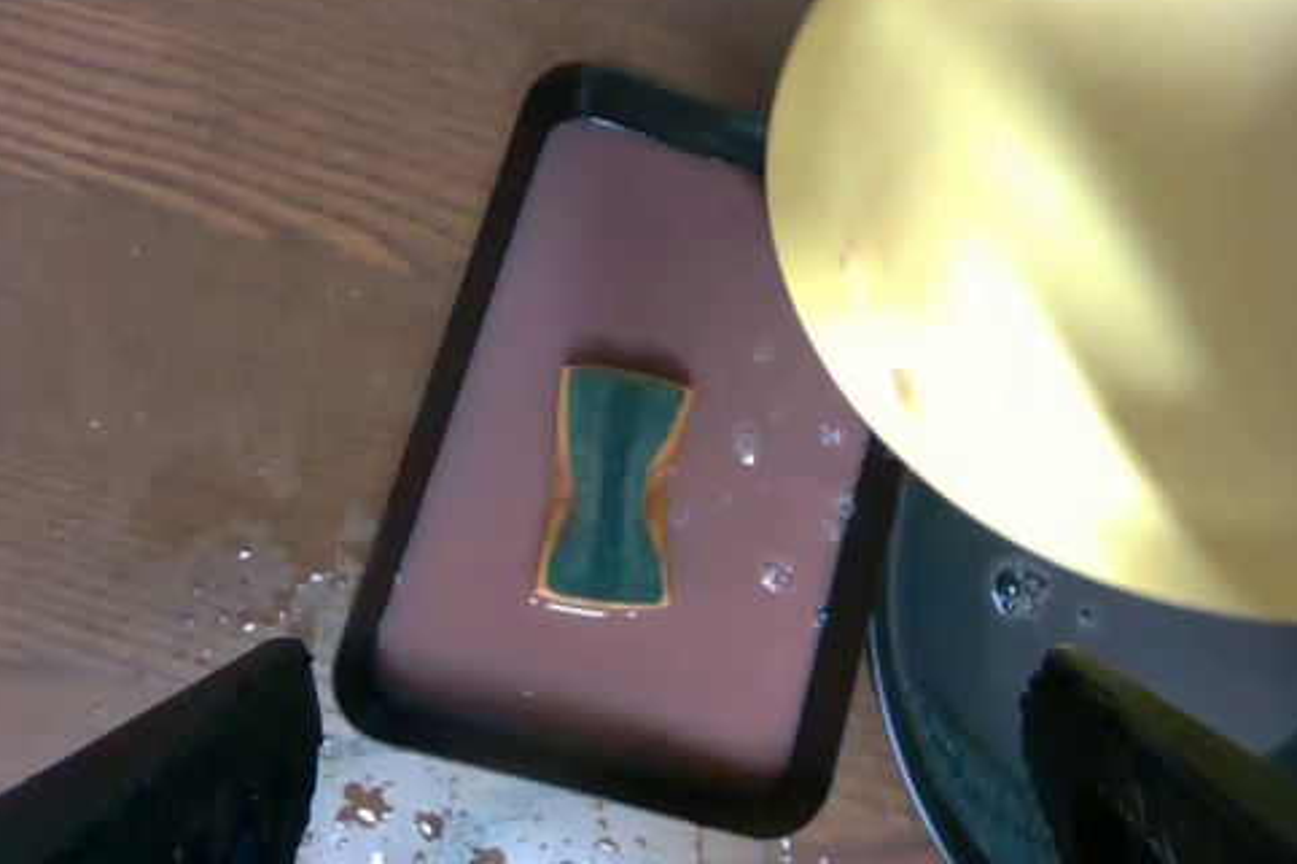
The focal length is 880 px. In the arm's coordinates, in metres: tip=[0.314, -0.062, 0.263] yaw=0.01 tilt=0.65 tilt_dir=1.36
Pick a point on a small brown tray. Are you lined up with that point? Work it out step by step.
Small brown tray: pixel (480, 566)
Where the gripper would land, going straight down: (565, 579)
Error right in the image: about -0.034 m
Error up in the image: about 0.005 m
Image right, in the arm's axes = (cos(yaw), sin(yaw)) = (cos(0.01), sin(0.01)) = (1.000, 0.010)
Image up, in the arm's axes = (-sin(yaw), cos(yaw)) = (-0.010, 1.000)
Move = error right * image right + error up * image up = -0.034 * (1.000, 0.010) + 0.005 * (-0.010, 1.000) = (-0.034, 0.005) m
New position = tip + move = (0.314, -0.062) + (-0.034, 0.005) = (0.280, -0.057) m
Length of the move = sqrt((-0.034)^2 + 0.005^2) = 0.034 m
Lined up (within 0.02 m)? 0.034 >= 0.02, so no
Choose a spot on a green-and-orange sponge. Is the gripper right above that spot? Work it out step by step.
Green-and-orange sponge: pixel (612, 488)
Where the gripper would land, going straight down: (565, 579)
Error right in the image: about 0.016 m
Error up in the image: about 0.036 m
Image right, in the arm's axes = (cos(yaw), sin(yaw)) = (cos(0.01), sin(0.01)) = (1.000, 0.010)
Image up, in the arm's axes = (-sin(yaw), cos(yaw)) = (-0.010, 1.000)
Move = error right * image right + error up * image up = 0.016 * (1.000, 0.010) + 0.036 * (-0.010, 1.000) = (0.016, 0.036) m
New position = tip + move = (0.314, -0.062) + (0.016, 0.036) = (0.330, -0.026) m
Length of the move = sqrt(0.016^2 + 0.036^2) = 0.039 m
Lined up (within 0.02 m)? 0.039 >= 0.02, so no
